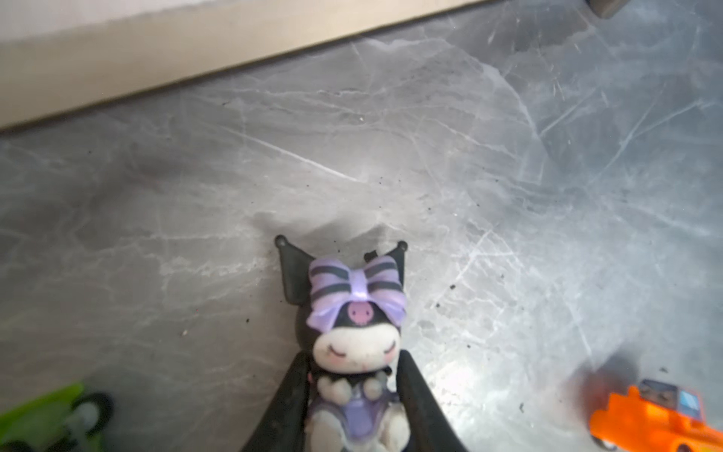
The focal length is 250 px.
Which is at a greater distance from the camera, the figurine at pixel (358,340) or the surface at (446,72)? The surface at (446,72) is deeper.
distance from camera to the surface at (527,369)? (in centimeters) That's 11.8 cm.
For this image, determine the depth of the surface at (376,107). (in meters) 0.131 m from the camera.
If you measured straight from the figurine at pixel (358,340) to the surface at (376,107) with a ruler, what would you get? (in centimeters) Best guess: 10.5 cm.
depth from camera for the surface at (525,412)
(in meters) Maybe 0.114 m.
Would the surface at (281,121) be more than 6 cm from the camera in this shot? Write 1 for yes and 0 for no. 1
